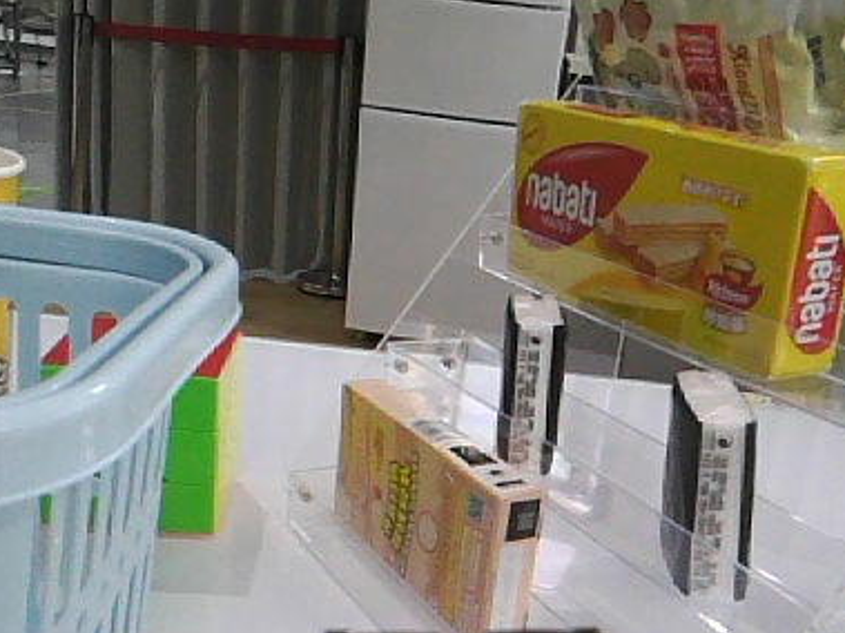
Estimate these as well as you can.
In the real world, how long is the tissue pack? Reply in plain English. -> About 8.4 centimeters, I think.
Say which is more distant from the camera: the yellow nabati box or the coloured cube. Reply in plain English. -> That's the coloured cube.
Determine whether the tan carton or the tissue pack is closer to the camera. Reply in plain English. -> That would be the tissue pack.
